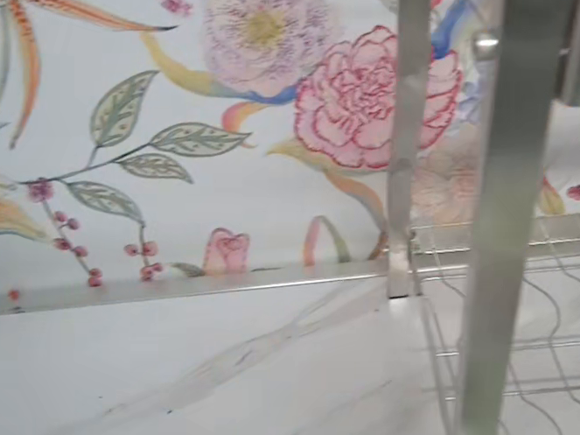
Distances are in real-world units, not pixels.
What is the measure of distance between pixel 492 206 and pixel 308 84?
375 millimetres

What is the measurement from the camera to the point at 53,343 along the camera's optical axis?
0.59 m

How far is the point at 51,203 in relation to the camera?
615mm

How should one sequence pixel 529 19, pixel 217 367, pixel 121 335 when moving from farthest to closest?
pixel 121 335, pixel 217 367, pixel 529 19

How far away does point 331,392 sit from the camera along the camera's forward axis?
0.50 m

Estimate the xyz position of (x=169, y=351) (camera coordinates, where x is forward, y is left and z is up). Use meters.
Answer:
(0.561, 0.106, -0.117)

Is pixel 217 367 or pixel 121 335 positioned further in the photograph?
pixel 121 335

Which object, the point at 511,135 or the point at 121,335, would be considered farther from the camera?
the point at 121,335

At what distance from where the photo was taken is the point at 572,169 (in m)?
0.59

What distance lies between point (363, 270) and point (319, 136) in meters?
0.15

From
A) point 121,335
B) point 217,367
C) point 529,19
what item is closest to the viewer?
point 529,19

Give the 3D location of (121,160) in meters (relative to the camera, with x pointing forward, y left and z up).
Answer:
(0.589, 0.153, 0.048)

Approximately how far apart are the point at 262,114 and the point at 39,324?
0.29 metres

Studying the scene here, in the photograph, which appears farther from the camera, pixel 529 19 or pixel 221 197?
pixel 221 197

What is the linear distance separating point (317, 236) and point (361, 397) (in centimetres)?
19.2

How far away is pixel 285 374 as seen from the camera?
522mm

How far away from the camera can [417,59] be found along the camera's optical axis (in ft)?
1.20

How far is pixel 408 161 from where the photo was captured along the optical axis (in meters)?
0.45

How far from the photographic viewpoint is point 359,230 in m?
0.63

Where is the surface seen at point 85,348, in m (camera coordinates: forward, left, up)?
(0.577, 0.185, -0.116)

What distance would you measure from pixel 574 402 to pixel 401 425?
0.15 m

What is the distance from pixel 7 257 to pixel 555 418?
0.55 m

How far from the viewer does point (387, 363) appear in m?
0.52
